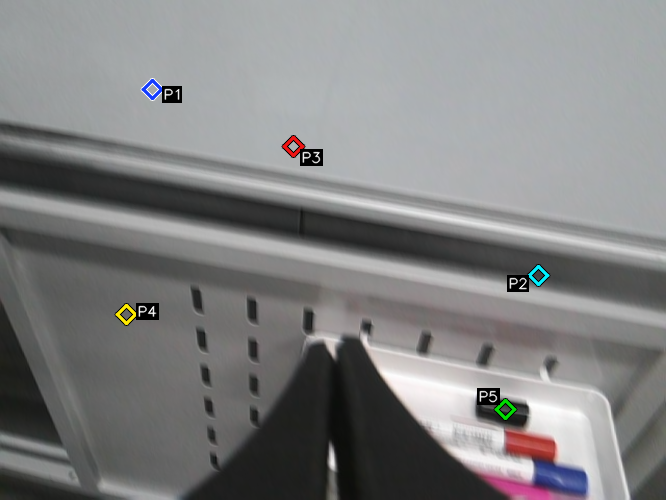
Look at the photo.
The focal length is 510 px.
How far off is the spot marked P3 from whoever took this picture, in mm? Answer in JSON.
{"value_mm": 268}
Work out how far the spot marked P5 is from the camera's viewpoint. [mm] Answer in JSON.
{"value_mm": 336}
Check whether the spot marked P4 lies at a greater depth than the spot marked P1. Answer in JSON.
{"value": true}
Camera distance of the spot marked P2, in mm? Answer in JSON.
{"value_mm": 296}
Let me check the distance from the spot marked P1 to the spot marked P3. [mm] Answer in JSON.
{"value_mm": 77}
